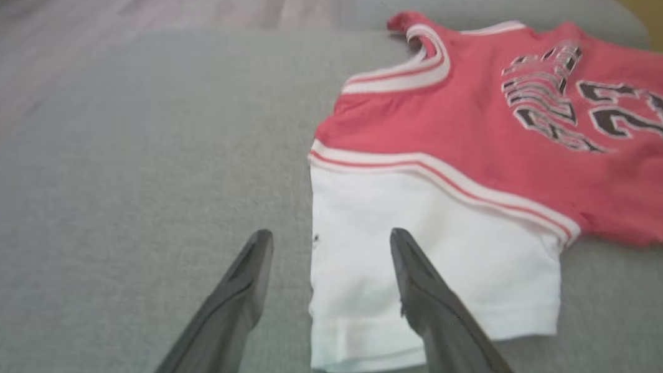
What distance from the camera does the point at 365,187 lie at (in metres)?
0.179

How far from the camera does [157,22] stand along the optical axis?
4.220 feet

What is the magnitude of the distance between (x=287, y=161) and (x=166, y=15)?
4.958 feet

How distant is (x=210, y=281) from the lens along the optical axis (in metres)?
0.149

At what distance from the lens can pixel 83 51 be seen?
43.73 inches

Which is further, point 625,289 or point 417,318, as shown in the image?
point 625,289

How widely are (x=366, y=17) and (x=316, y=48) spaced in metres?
0.361

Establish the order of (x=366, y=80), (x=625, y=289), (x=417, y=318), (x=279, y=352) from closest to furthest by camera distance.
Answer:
(x=417, y=318), (x=279, y=352), (x=625, y=289), (x=366, y=80)

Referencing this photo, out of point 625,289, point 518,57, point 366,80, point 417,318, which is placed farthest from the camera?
point 518,57

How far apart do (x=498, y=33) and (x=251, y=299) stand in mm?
403

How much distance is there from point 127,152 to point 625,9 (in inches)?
36.68

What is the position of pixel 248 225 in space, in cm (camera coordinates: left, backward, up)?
(4.6, -17.0, -2.2)

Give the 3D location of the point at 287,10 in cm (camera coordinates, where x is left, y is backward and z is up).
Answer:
(19.9, -143.0, 79.1)

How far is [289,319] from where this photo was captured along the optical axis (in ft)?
0.455

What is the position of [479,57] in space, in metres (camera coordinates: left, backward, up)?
(-0.135, -0.285, 0.117)

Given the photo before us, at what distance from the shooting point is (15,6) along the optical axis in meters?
1.397

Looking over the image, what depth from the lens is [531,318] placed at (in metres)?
0.132

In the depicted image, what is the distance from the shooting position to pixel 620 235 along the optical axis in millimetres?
164

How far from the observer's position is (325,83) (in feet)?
0.887

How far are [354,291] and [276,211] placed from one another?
0.066 meters

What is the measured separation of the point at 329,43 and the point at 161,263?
0.273 metres

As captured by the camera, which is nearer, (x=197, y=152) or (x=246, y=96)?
(x=197, y=152)

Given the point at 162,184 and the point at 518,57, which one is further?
the point at 518,57
